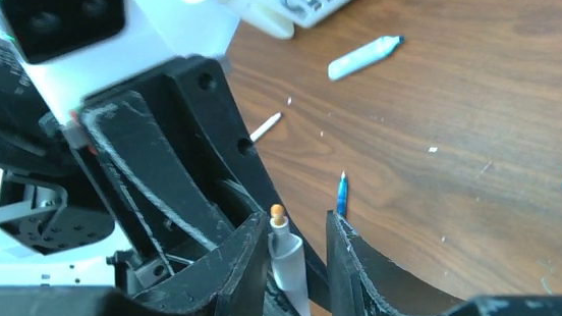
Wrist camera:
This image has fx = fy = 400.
In the gripper's forward direction, the gap from the tips to the white pen at x=265, y=127 measures 33.2 cm.
Relative to the gripper, the white pen at x=265, y=127 is on the left.
